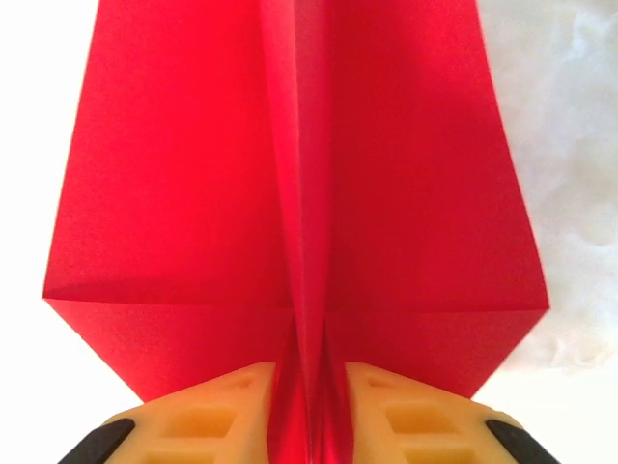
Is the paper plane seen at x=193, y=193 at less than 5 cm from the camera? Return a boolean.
False

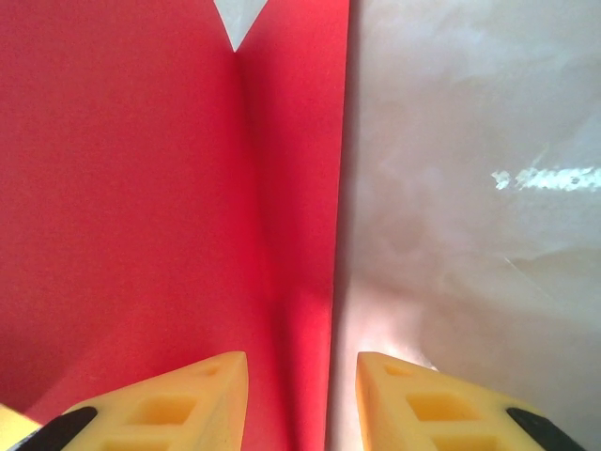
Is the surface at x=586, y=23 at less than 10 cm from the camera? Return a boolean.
True

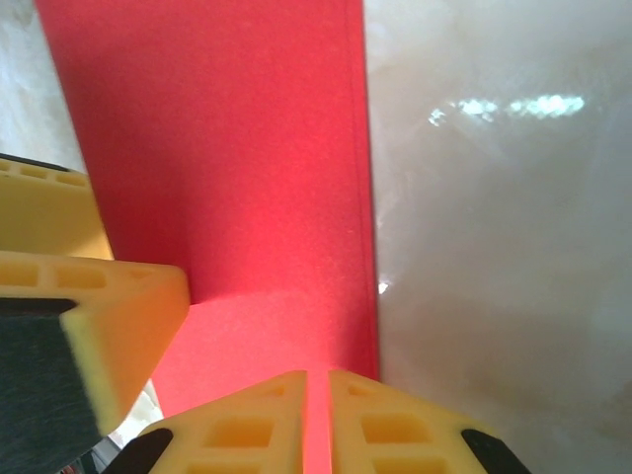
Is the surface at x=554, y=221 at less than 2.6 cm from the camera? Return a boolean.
False

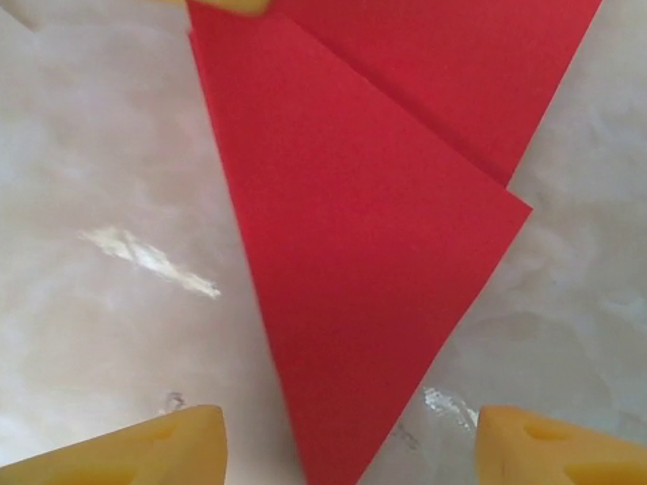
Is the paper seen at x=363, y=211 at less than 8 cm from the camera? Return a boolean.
False

